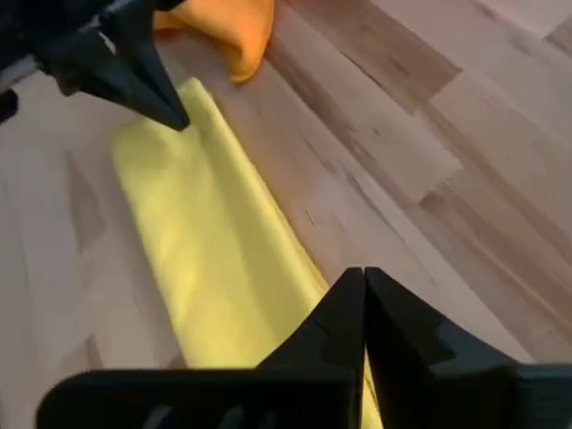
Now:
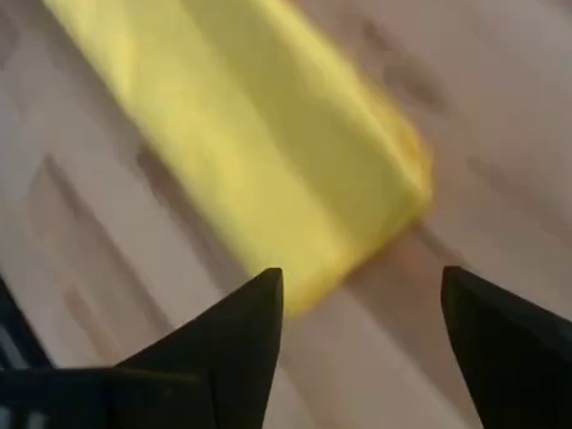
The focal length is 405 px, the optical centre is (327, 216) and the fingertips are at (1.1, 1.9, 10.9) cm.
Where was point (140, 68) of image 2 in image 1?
[196, 300]
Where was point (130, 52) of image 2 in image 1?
[193, 285]
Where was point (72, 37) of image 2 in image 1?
[148, 255]
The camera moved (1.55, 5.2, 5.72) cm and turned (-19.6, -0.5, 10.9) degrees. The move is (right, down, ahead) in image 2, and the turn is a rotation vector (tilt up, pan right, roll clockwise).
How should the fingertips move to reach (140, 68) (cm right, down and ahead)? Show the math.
Same point in image 1: (196, 300)
Lens distortion: small
Corrected for the turn = (196, 300) rotated by (19.6, 0.5, -10.9) degrees = (207, 183)
Parallax in y = 183 - 68 = 115 px
Pixels from centre = 183 - 216 = -33 px
Depth = (focal length * move down - pixels from centre * move ahead) / parallax = (405 * 5.2 - (-33) * 5.72) / 115 = (2106 - (-188.76)) / 115 = 2294.76 / 115 = 20.0 cm
Right of the camera = (x - centre x) * depth / focal length = (140 - 327) * 20.0 / 405 = -9.2 cm
Down from the camera = (y - centre y) * depth / focal length = (68 - 216) * 20.0 / 405 = -7.3 cm
From the fingertips = (right, down, depth) - fingertips = (-9.2, -7.3, 20.0) - (1.1, 1.9, 10.9) = (-10.3, -9.2, 9.1) cm
Would the fingertips close on that exact spot? no
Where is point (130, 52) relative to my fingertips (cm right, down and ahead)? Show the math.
Same point in image 1: (193, 285)
Lens distortion: small
Corrected for the turn = (193, 285) rotated by (19.6, 0.5, -10.9) degrees = (200, 170)
Parallax in y = 170 - 52 = 118 px
Pixels from centre = 170 - 216 = -46 px
Depth = (focal length * move down - pixels from centre * move ahead) / parallax = (405 * 5.2 - (-46) * 5.72) / 118 = (2106 - (-263.12)) / 118 = 2369.12 / 118 = 20.1 cm
Right of the camera = (x - centre x) * depth / focal length = (130 - 327) * 20.1 / 405 = -9.8 cm
Down from the camera = (y - centre y) * depth / focal length = (52 - 216) * 20.1 / 405 = -8.1 cm
From the fingertips = (right, down, depth) - fingertips = (-9.8, -8.1, 20.1) - (1.1, 1.9, 10.9) = (-10.9, -10.0, 9.2) cm
Would the fingertips close on that exact spot? no
